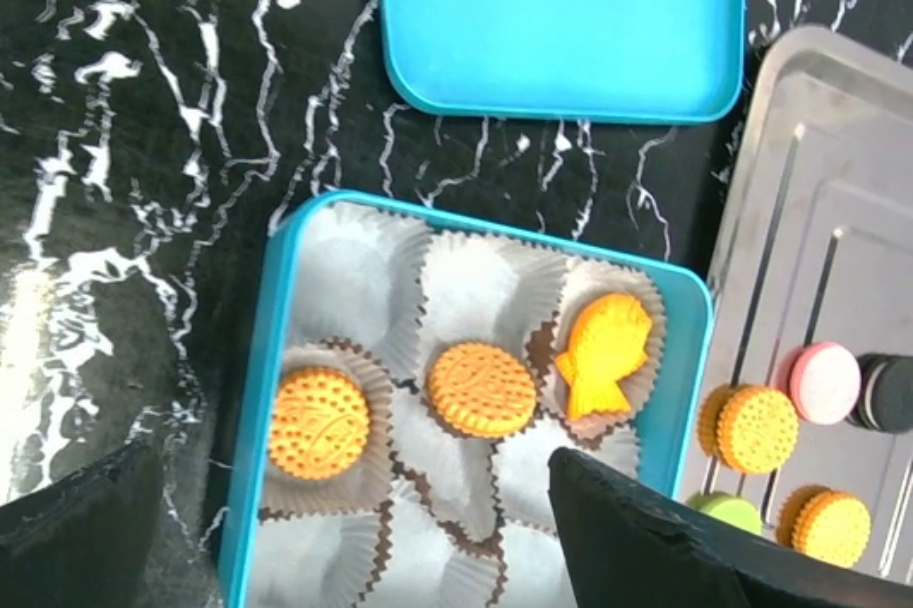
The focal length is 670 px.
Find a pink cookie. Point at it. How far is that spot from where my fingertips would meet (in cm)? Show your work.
Where the fingertips would meet: at (358, 463), depth ~ 14.9 cm
Pink cookie: at (823, 386), depth ~ 36.8 cm
Forward = object depth - fingertip depth = 36.8 - 14.9 = 21.9 cm
Right of the fingertips ~ 25.6 cm
Down from the fingertips ~ -1.4 cm
Total distance = sqrt(forward**2 + right**2 + down**2) = sqrt(21.9**2 + 25.6**2 + (-1.4)**2) = 33.7 cm
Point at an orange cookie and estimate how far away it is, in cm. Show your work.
Pixel: (480, 387)
Edges: (433, 367), (531, 416)
Span in pixels = sqrt((531 - 433)**2 + (416 - 367)**2) = 110 px
Physical span ~ 4.7 cm
Distance = focal length * physical span / span in pixels = 670 * 4.7 / 110 = 28.6 cm
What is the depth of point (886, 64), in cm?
35.1
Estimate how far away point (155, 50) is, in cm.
26.4
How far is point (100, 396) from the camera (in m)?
0.27
